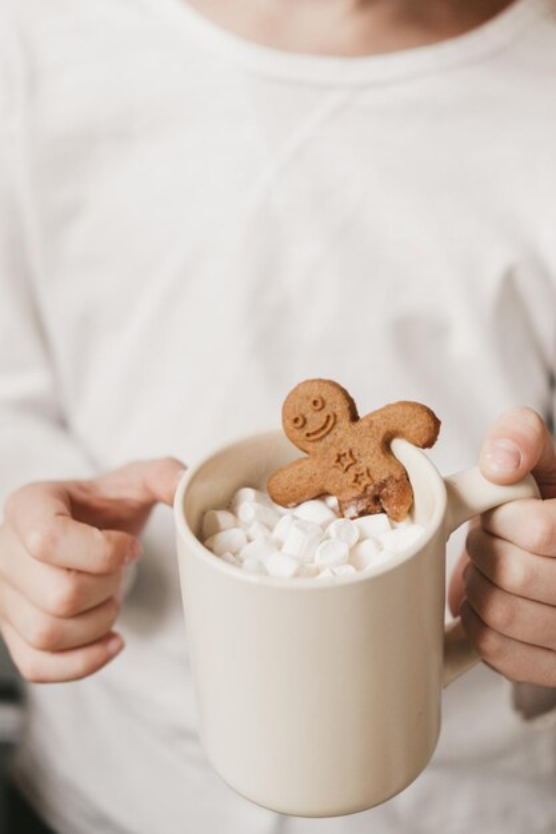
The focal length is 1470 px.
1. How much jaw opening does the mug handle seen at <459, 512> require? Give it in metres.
0.032m
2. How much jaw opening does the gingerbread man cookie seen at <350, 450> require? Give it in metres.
0.046m
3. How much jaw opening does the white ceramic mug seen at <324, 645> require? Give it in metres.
0.090m
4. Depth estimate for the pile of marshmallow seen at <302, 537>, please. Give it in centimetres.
46.5cm
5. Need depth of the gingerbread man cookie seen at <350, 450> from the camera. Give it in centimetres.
47.8cm
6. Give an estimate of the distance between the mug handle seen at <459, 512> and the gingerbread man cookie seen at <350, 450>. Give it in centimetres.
4.1cm
